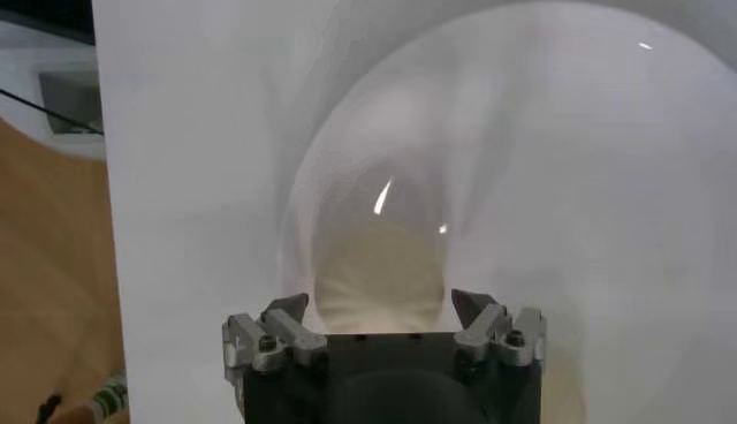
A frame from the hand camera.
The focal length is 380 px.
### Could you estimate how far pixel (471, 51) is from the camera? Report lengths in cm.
About 22.5 cm from the camera.

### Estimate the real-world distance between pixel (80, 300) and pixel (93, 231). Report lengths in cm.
I'd say 20.9 cm.

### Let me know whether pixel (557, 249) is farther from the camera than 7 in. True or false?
true

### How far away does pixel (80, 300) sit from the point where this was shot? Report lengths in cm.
Depth: 107.3 cm.

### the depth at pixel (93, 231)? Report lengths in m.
Somewhere near 1.046 m.

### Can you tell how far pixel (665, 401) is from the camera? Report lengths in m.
About 0.260 m from the camera.

